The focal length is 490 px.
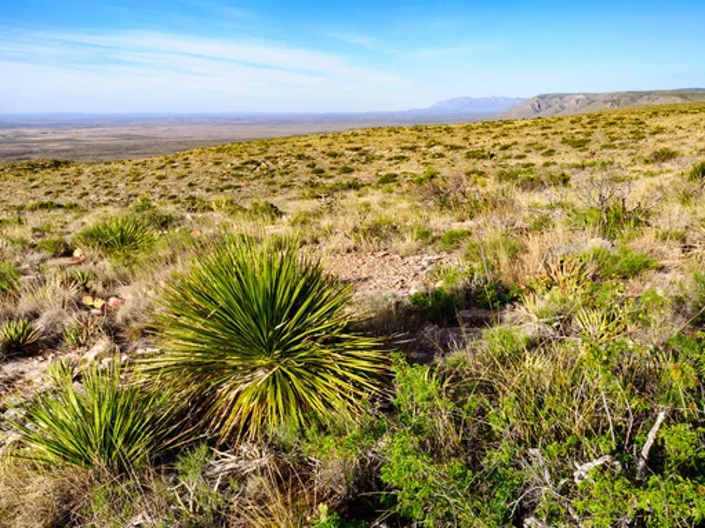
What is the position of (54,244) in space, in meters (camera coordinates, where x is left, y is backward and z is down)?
(5.43, -9.00, -0.35)

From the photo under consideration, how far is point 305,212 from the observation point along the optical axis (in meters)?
11.6

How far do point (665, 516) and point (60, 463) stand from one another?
304 centimetres

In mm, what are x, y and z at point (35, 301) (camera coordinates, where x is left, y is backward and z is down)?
(3618, -5642, 424)

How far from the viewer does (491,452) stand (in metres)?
2.31

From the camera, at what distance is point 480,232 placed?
747 cm

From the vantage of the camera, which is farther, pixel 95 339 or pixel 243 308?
pixel 95 339

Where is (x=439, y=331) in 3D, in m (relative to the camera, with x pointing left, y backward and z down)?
(-0.78, -4.35, 0.61)

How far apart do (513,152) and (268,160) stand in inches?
569

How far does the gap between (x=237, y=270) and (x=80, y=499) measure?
1584 mm

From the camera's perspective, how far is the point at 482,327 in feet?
14.8

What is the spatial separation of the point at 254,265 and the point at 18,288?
4.28m

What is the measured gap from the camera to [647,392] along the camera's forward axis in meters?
2.90

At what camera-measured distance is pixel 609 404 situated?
2.74 metres

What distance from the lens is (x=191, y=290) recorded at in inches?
137

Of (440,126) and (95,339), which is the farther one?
(440,126)

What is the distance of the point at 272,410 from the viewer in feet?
9.95

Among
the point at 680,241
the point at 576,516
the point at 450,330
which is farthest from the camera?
the point at 680,241

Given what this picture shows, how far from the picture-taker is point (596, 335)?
3.26 metres

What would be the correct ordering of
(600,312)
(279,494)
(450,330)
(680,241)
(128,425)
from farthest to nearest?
1. (680,241)
2. (450,330)
3. (600,312)
4. (128,425)
5. (279,494)

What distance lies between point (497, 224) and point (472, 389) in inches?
197

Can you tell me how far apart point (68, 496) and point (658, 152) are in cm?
2087

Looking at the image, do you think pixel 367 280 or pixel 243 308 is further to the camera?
pixel 367 280
